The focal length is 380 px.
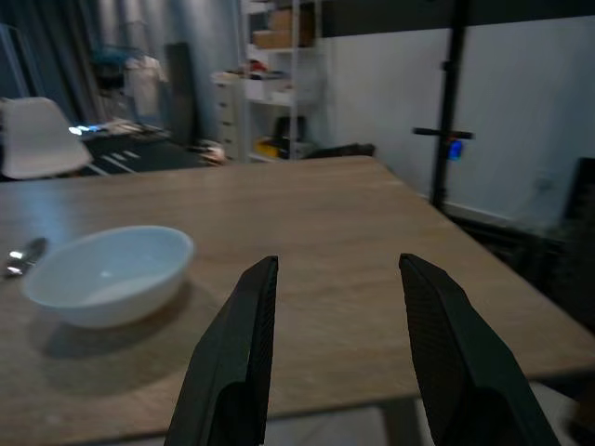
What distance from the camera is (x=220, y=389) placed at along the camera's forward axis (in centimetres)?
6.4

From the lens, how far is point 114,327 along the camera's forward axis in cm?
33.8

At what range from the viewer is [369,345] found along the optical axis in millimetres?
308

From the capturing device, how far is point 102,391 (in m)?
0.27

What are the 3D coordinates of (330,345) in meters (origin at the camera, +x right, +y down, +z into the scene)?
(0.026, 0.099, 0.309)

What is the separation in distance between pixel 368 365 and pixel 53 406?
22.1 cm

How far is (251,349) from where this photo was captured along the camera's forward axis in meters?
0.07

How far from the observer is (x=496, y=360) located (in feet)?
0.23

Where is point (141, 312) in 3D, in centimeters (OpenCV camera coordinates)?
(-13.4, 7.8, 32.9)

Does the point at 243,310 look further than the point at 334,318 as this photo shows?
No

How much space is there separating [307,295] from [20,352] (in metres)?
0.24

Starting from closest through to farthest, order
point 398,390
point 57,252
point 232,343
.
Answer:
point 232,343, point 398,390, point 57,252

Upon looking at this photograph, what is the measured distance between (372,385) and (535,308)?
0.19m

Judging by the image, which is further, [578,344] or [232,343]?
[578,344]

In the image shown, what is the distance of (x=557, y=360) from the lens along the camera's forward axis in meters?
0.29

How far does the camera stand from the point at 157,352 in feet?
1.01

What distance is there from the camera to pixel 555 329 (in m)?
0.33

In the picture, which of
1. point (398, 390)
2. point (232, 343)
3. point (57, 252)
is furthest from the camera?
point (57, 252)

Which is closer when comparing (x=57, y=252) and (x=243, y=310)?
(x=243, y=310)

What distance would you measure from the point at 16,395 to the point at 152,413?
10.4 centimetres

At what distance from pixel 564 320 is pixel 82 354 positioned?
0.41 meters

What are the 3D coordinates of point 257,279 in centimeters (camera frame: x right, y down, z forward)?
(-0.9, 1.3, 9.1)
